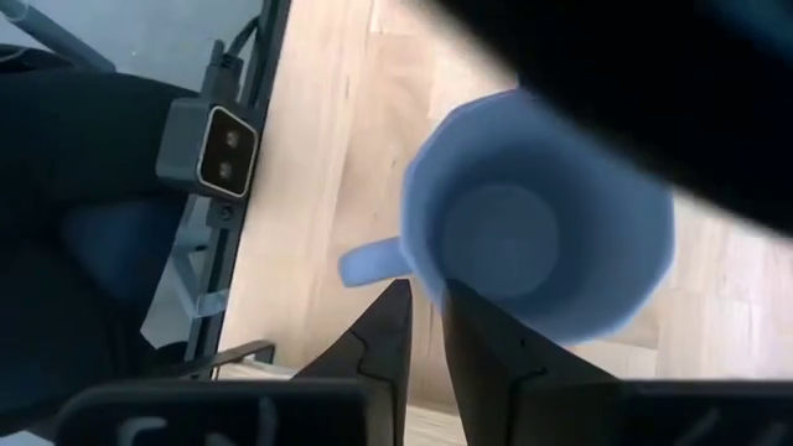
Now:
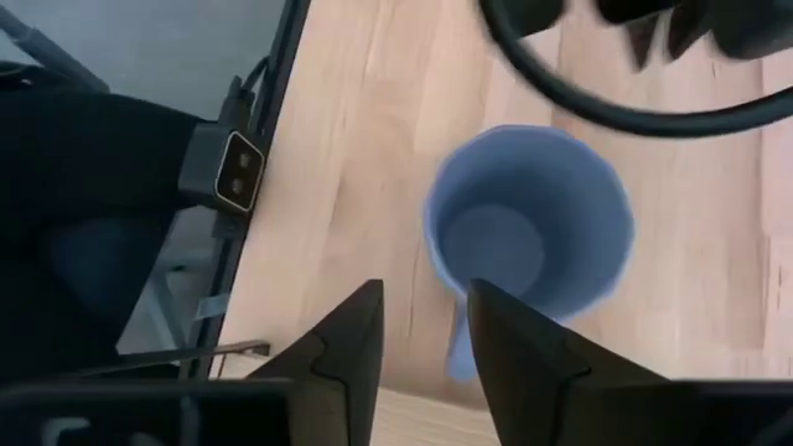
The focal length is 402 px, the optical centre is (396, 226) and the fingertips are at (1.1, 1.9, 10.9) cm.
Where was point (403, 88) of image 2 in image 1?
[414, 45]
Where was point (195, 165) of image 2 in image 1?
[173, 148]
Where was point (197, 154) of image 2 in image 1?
[176, 135]
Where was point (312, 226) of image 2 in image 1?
[316, 210]
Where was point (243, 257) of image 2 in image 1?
[241, 248]
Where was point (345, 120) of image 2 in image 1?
[348, 84]
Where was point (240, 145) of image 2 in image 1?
[226, 122]
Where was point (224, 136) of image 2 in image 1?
[205, 113]
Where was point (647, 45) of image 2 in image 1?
out of view
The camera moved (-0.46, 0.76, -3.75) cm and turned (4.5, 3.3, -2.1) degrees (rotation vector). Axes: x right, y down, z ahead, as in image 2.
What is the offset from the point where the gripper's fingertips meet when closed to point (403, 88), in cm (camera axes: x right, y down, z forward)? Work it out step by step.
Same point in image 1: (414, 45)
Lens distortion: small
Without the rotation = (414, 45) rotated by (-4.5, -3.3, 2.1) degrees = (396, 82)
Shift in x = 396 - 403 = -7 px, too small to triangulate
Depth by eye ≈ 29.9 cm
Right of the camera = (x - centre x) · depth / focal length = (403 - 396) · 29.9 / 402 = 0.5 cm
Down from the camera = (y - centre y) · depth / focal length = (88 - 226) · 29.9 / 402 = -10.3 cm
From the fingertips = (right, down, depth) - fingertips = (0.5, -10.3, 29.9) - (1.1, 1.9, 10.9) = (-0.6, -12.2, 19.0) cm
Between the fingers? no
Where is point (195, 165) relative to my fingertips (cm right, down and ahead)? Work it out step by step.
Same point in image 1: (173, 148)
Lens distortion: small
Without the rotation = (173, 148) rotated by (-4.5, -3.3, 2.1) degrees = (147, 170)
Shift in x = 147 - 195 = -48 px
Pixels from centre = 147 - 396 = -249 px
Depth = (focal length · move right - pixels from centre · move ahead) / shift = (402 · (-0.46) - (-249) · (-3.75)) / (-48) = (-184.92 - 933.75) / (-48) = -1118.67 / (-48) = 23.3 cm
Right of the camera ≈ -11.8 cm
Down from the camera ≈ -3.6 cm
From the fingertips = (right, down, depth) - fingertips = (-11.8, -3.6, 23.3) - (1.1, 1.9, 10.9) = (-12.9, -5.5, 12.4) cm
Between the fingers? no
